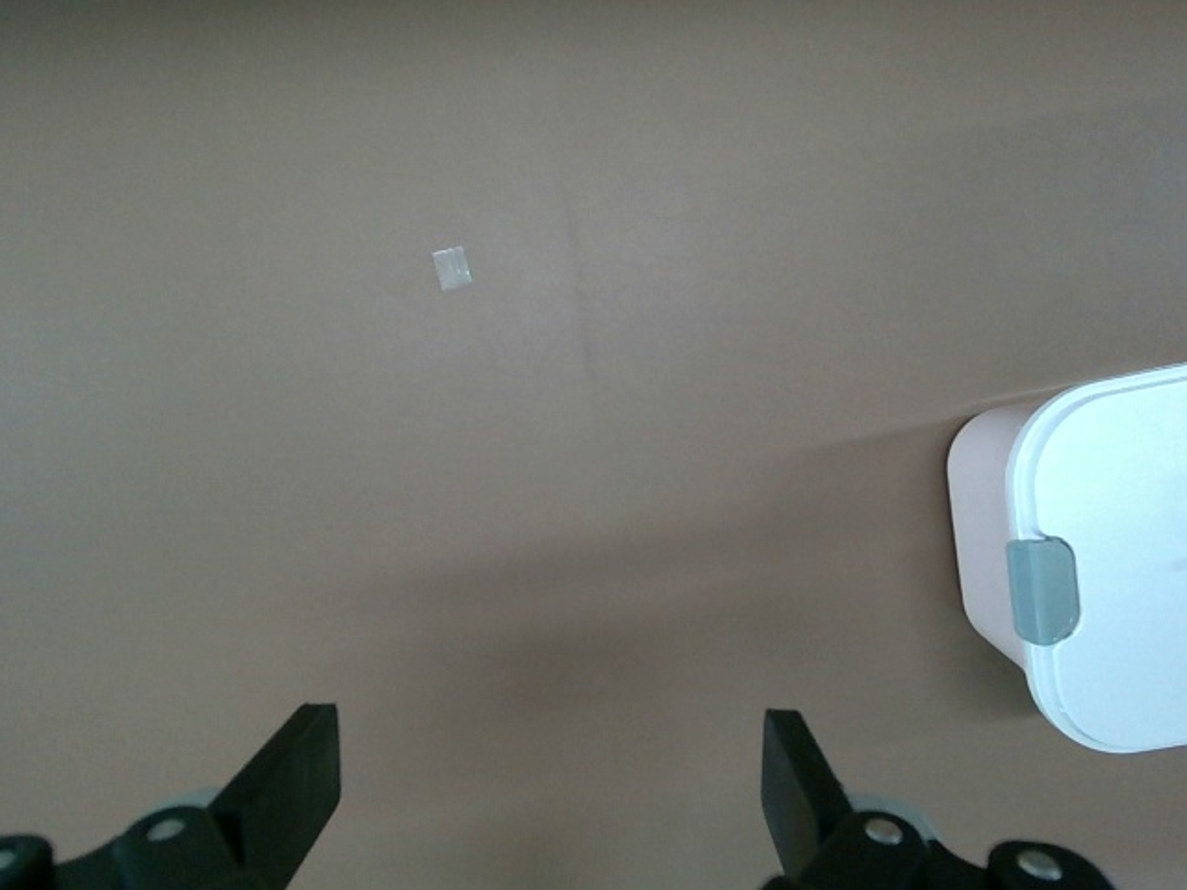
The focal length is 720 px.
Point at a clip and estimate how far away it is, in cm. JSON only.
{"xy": [1043, 590], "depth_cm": 43.3}
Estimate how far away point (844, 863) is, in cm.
9.8
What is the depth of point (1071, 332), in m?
0.569
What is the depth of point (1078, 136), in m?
0.554
